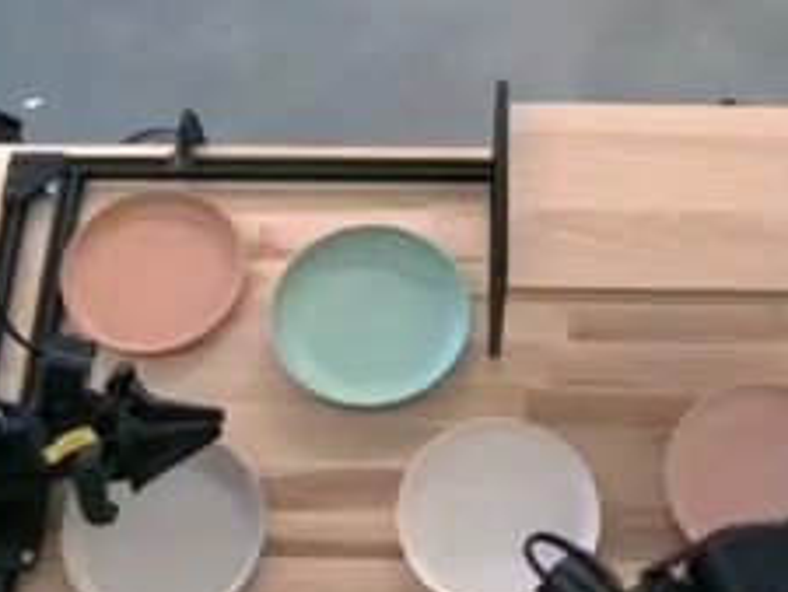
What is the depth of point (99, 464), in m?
0.784
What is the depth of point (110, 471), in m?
0.829
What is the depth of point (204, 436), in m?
0.866
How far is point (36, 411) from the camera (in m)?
0.869
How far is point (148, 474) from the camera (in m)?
0.858
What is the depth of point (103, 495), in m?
0.792
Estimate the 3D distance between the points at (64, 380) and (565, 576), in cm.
40.8
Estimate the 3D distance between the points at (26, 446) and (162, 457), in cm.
10.1
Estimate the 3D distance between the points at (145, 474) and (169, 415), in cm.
5.7
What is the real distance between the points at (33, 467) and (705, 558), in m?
0.501
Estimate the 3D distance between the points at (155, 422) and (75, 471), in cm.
11.7
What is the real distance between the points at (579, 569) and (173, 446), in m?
0.330
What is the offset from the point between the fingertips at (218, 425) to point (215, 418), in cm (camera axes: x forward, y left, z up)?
1.0, 0.5, 0.5
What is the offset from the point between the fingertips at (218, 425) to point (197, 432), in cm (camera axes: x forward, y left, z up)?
-2.1, 1.2, -0.4
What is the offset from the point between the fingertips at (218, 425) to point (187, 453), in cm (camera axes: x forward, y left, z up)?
-1.8, 2.1, -2.0
